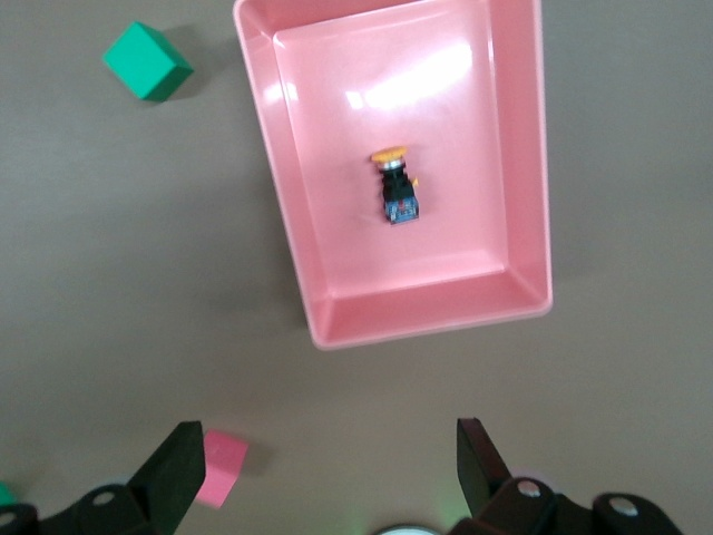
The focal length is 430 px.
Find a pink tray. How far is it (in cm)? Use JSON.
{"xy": [354, 78], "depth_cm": 44.5}
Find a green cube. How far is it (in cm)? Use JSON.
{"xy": [142, 56], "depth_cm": 39.0}
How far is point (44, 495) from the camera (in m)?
0.641
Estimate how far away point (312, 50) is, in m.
0.436
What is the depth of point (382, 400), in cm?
57.8
